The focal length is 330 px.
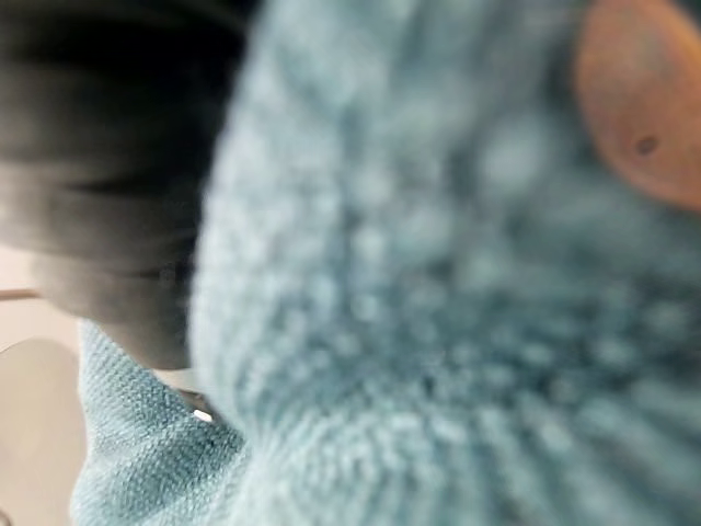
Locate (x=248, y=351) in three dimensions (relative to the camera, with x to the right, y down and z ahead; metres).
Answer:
(-0.019, 0.015, 0.067)

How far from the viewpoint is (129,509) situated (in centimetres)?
9.3

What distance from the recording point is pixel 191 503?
8.2cm

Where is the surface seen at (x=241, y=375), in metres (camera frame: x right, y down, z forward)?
(-0.021, 0.020, 0.068)

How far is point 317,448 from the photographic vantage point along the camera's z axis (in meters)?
0.06

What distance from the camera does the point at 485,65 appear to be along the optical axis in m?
0.04

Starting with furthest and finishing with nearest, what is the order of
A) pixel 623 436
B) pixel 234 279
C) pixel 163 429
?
pixel 163 429 → pixel 234 279 → pixel 623 436

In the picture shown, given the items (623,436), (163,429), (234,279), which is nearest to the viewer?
(623,436)

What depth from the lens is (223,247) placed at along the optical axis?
6.3cm

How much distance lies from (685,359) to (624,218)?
0.02 m

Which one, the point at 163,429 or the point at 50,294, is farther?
the point at 163,429

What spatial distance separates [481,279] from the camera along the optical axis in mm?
43

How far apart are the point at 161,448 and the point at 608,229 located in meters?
0.11

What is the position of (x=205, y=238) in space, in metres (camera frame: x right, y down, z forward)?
(-0.027, -0.008, 0.065)

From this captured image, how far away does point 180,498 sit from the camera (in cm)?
8.5

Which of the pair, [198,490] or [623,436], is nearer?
[623,436]

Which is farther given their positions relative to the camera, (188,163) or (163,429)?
(163,429)

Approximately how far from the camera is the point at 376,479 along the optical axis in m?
0.05

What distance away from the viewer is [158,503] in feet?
0.29

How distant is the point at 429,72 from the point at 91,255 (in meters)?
0.06

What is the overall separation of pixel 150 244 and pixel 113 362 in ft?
0.19

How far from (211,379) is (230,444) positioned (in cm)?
2.9

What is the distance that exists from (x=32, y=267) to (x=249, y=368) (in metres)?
0.04
